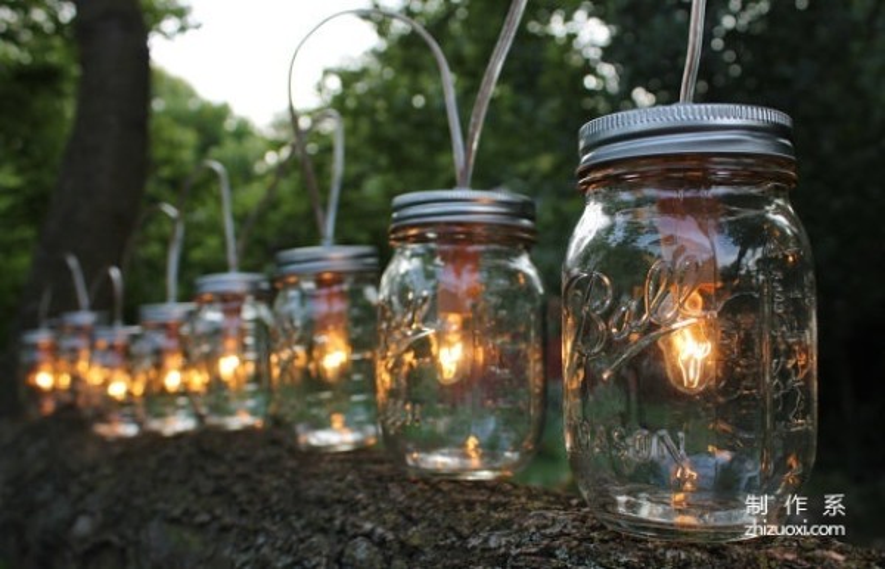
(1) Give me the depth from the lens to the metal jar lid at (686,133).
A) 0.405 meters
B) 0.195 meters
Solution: A) 0.405 meters
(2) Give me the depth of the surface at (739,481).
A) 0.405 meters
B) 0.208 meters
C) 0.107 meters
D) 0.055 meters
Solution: A) 0.405 meters
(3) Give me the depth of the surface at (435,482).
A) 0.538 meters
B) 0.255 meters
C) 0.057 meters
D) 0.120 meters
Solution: A) 0.538 meters
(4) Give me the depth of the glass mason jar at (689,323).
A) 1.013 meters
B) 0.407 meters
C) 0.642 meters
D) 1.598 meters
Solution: B) 0.407 meters
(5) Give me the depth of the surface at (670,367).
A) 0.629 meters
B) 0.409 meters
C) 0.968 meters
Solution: B) 0.409 meters
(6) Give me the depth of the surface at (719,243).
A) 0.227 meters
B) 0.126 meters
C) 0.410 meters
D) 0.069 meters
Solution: C) 0.410 meters
